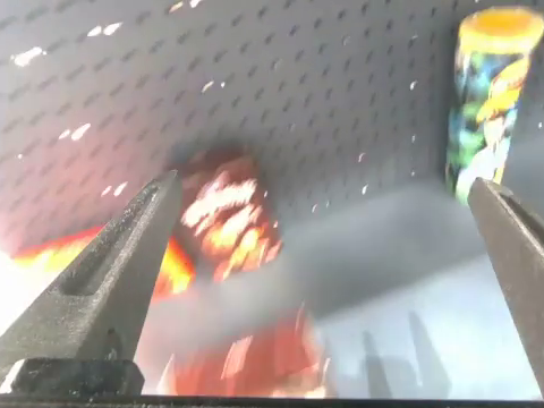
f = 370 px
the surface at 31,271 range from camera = 34.1 cm
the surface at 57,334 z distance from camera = 6.8 cm
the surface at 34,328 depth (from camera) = 6.9 cm
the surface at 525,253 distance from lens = 8.6 cm
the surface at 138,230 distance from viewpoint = 9.3 cm
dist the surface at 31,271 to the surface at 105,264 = 31.3 cm
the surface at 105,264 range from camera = 8.5 cm
